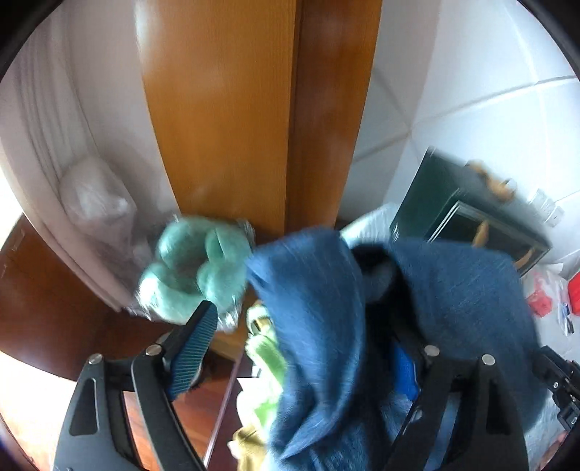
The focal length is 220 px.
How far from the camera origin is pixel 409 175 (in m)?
0.517

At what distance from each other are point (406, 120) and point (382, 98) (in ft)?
0.253

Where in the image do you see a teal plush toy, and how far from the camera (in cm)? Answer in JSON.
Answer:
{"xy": [196, 268], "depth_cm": 46.1}

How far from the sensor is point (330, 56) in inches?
10.03

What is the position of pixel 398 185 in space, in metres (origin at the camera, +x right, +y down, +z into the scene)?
(0.302, -0.166, 0.550)

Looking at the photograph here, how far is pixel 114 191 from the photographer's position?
575mm

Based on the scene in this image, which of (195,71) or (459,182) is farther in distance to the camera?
(195,71)

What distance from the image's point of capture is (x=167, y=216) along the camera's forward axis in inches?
34.84

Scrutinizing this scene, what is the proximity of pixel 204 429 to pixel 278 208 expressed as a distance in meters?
1.076

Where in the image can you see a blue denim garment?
(319,308)

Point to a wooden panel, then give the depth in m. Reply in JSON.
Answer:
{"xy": [224, 127], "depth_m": 0.353}

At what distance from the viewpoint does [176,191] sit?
0.519 metres

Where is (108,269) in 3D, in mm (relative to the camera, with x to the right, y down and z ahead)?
(-783, 102, 737)

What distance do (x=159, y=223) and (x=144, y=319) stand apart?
0.527 meters

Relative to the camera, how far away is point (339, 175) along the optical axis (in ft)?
1.410

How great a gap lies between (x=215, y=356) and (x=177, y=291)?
0.650 metres

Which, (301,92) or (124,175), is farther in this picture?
(124,175)

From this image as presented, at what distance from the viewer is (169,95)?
311 mm

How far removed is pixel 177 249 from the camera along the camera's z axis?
47.6 centimetres

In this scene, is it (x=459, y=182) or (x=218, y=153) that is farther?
(x=218, y=153)
